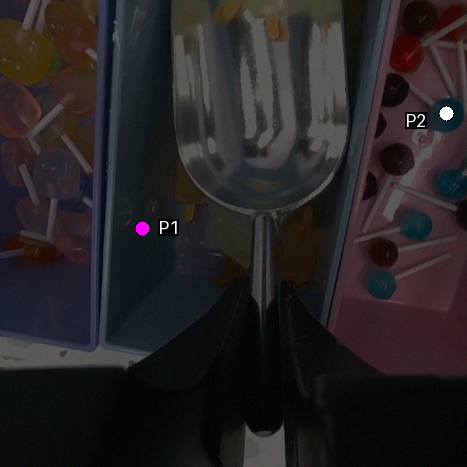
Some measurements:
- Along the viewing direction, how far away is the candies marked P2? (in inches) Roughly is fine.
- Approximately 7 inches
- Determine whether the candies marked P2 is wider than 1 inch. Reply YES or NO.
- NO
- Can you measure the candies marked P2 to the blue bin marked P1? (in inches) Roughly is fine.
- Approximately 5 inches
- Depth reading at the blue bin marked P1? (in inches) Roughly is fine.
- Approximately 6 inches
